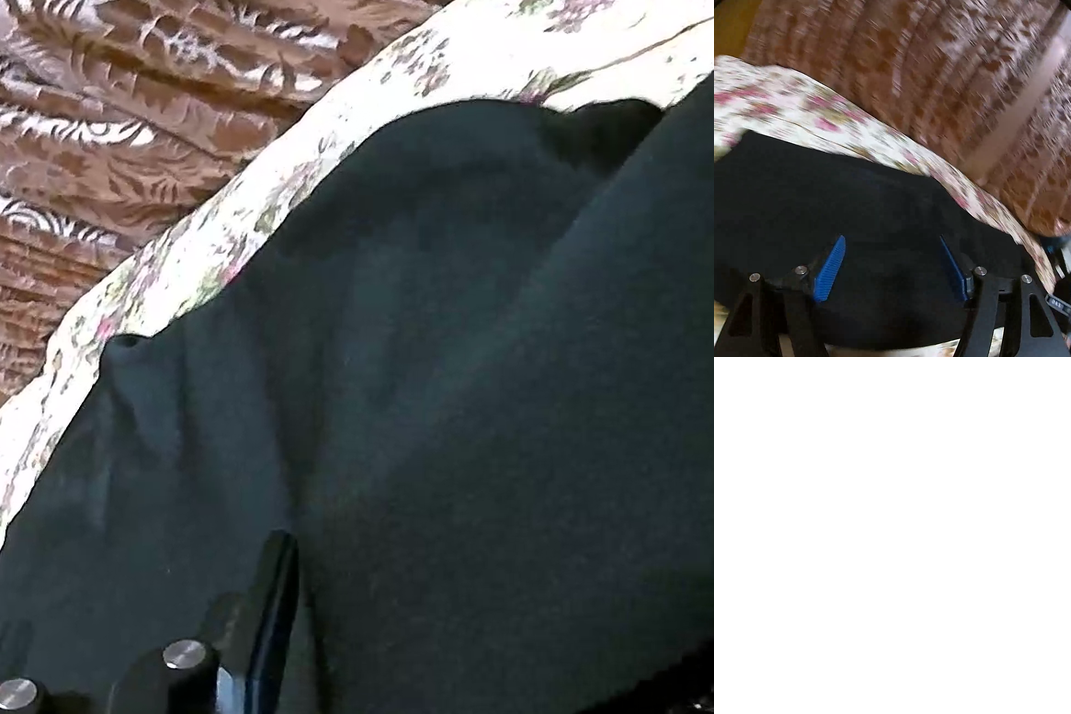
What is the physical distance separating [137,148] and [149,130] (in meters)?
0.029

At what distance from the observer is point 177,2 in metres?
0.456

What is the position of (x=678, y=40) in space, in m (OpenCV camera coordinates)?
(0.142, -0.144, 0.194)

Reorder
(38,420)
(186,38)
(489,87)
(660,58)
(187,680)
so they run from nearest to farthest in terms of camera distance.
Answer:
1. (187,680)
2. (660,58)
3. (489,87)
4. (186,38)
5. (38,420)

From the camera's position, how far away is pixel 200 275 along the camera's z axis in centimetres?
45.0

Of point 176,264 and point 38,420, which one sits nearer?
point 176,264

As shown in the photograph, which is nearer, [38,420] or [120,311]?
[120,311]

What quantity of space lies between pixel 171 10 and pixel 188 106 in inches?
4.64

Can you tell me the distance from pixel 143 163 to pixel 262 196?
0.252 metres

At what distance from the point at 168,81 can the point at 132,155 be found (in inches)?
4.14

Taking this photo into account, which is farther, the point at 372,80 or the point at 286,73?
the point at 286,73

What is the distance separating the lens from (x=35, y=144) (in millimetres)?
553

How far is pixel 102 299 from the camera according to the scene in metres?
0.741

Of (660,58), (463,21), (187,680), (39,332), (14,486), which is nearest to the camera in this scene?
(187,680)

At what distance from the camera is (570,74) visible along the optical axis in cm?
23.5

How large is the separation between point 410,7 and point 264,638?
51.8cm

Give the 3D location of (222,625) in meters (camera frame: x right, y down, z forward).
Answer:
(-0.023, 0.045, 0.087)

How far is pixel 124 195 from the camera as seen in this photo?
65.7 cm

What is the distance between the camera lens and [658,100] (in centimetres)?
18.4

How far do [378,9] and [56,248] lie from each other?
551 mm

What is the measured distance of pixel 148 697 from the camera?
66 millimetres

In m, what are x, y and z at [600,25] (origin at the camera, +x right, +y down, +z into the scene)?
(0.128, -0.179, 0.243)

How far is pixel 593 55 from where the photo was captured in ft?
0.758
